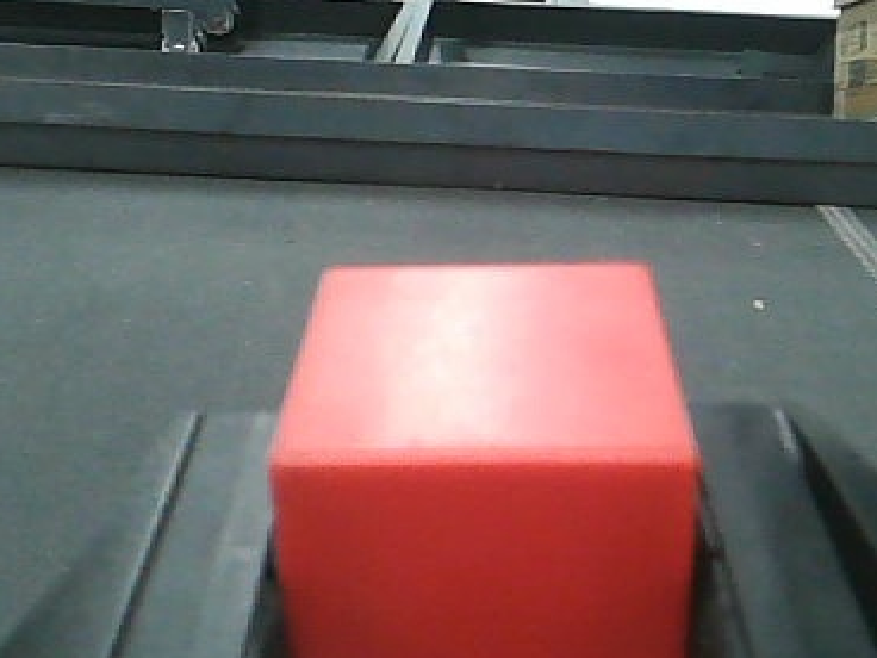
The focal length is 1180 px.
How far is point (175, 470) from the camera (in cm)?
9.6
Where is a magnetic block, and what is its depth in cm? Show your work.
Pixel: (487, 563)
Endpoints: (275, 519), (701, 519)
Span in the image = 701 − 275 = 426 px
Physical span ≈ 3.1 cm
Distance = focal length × physical span ÷ span in the image = 1180 × 3.1 ÷ 426 = 8.6 cm
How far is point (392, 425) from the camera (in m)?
0.087
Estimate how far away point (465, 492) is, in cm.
8.5
